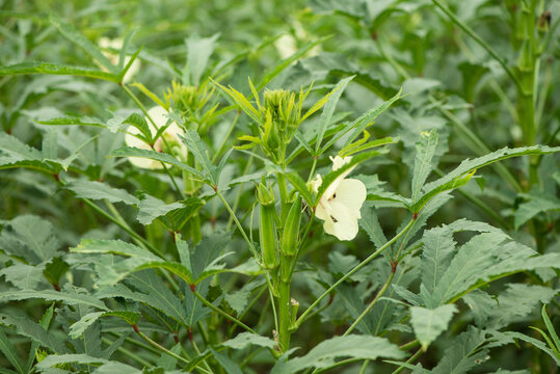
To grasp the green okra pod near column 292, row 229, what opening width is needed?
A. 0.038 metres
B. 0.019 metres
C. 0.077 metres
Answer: B
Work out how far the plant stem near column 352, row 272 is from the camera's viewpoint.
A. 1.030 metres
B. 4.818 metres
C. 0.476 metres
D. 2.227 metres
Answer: A
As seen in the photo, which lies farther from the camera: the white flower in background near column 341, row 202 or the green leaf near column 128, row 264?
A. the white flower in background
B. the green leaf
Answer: A
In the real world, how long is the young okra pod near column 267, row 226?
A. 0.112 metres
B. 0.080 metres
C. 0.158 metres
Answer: A
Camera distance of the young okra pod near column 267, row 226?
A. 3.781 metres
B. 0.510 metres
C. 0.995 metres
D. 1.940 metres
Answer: C
